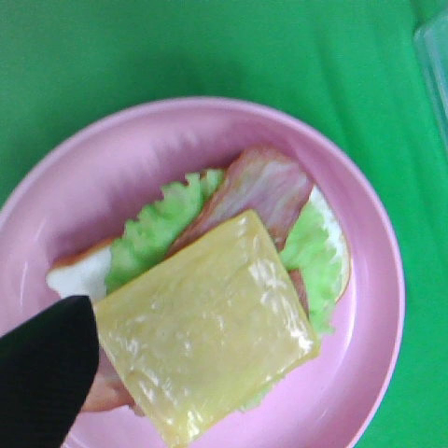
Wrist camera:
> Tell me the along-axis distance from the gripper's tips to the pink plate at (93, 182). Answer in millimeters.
109 millimeters
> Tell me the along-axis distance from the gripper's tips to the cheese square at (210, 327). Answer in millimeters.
86 millimeters
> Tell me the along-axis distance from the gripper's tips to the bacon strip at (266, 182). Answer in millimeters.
111 millimeters
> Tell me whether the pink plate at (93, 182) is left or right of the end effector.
left
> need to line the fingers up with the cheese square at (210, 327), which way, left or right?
left
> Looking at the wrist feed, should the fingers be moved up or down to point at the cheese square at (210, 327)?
down
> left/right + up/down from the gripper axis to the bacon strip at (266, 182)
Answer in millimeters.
6 millimeters to the left; 3 millimeters up
